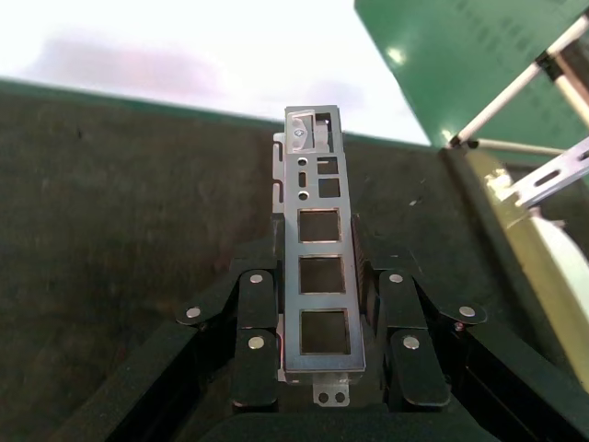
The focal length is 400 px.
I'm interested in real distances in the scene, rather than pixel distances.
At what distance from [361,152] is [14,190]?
22.6cm

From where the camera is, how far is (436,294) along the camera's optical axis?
114 mm

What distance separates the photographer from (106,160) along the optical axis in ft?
0.705

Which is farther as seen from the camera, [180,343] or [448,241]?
[448,241]

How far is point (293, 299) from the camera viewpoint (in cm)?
14.5

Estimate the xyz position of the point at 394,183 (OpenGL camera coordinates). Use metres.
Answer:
(0.076, 0.028, -0.306)

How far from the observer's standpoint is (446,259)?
0.924ft

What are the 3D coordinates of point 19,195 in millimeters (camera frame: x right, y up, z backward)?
(-128, 12, -185)

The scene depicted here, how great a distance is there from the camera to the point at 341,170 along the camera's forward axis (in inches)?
6.93

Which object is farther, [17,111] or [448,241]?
[448,241]

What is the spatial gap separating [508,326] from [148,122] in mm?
265

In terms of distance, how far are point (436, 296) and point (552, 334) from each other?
0.216 meters

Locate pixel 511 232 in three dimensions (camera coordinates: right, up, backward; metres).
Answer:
(0.171, -0.009, -0.315)

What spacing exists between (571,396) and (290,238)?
0.101 m

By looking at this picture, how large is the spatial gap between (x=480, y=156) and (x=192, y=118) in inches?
9.88

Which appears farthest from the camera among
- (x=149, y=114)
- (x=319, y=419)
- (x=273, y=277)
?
(x=149, y=114)

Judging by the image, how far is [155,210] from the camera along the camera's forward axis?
0.212 metres

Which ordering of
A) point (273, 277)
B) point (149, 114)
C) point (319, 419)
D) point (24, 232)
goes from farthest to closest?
point (149, 114) → point (24, 232) → point (273, 277) → point (319, 419)

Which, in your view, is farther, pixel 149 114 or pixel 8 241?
pixel 149 114

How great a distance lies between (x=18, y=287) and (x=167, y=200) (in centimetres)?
8.0

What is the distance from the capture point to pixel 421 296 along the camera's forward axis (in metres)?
0.116

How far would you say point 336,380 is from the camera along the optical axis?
0.139 m

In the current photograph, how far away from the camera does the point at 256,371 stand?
87mm
